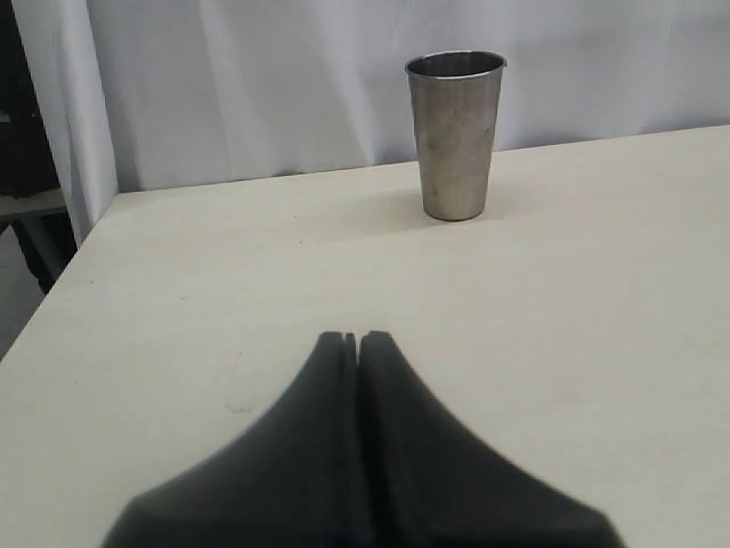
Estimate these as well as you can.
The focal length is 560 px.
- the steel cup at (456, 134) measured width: 72 mm.
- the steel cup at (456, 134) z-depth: 495 mm.
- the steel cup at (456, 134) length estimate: 160 mm.
